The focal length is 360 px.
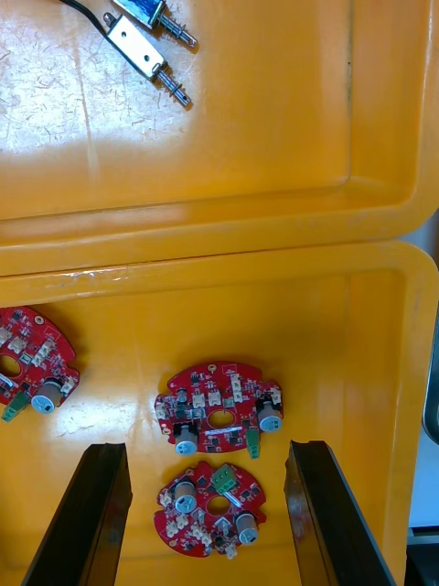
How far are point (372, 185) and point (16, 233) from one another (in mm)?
191

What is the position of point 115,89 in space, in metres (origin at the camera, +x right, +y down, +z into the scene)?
(-0.054, -0.110, 0.201)

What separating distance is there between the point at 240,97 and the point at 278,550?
14.27 inches

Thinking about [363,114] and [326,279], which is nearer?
[363,114]

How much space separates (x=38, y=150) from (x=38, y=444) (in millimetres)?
218

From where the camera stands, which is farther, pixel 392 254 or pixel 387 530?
pixel 387 530

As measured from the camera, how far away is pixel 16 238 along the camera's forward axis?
0.584 ft

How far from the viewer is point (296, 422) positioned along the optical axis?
10.84 inches

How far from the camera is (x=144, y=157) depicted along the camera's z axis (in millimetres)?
213

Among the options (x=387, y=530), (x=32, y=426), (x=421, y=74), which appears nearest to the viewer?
(x=421, y=74)

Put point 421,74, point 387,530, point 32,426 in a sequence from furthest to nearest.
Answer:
point 32,426 > point 387,530 > point 421,74

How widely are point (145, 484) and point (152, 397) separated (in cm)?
8.5

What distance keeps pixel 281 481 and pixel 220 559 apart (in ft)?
0.31

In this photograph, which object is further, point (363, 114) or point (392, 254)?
point (363, 114)

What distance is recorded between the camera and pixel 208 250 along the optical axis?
0.17 metres

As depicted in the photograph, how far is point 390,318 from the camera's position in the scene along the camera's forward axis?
0.622ft

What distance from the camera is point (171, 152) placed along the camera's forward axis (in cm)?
21.2

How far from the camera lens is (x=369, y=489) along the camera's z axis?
244mm

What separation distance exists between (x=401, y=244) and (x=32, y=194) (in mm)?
207

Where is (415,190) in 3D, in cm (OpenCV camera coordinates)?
(9.0, -4.1, 15.7)

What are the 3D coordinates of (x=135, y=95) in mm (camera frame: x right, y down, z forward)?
(-43, -107, 202)

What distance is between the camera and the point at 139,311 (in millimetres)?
245

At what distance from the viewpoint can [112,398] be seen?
26.6 cm
